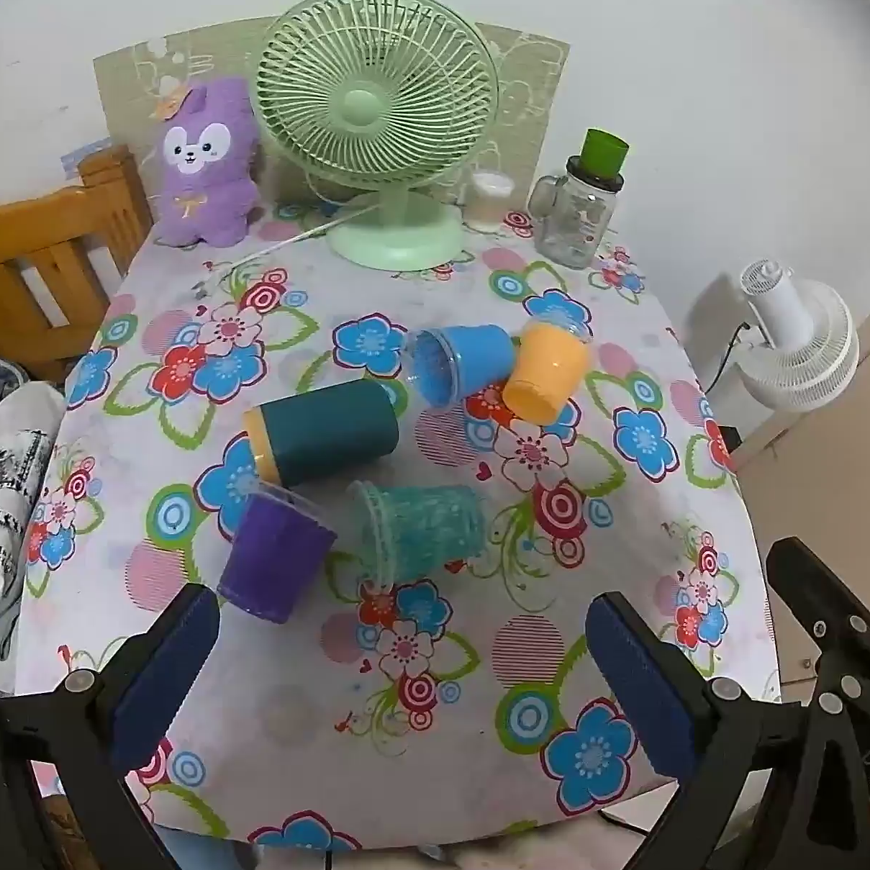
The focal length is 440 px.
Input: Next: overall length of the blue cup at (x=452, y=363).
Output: about 9.9 centimeters
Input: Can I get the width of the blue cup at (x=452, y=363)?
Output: about 5.8 centimeters
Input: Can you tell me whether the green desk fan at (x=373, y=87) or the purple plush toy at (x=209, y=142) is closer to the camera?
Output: the green desk fan
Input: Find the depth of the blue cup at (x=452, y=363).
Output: about 33.2 centimeters
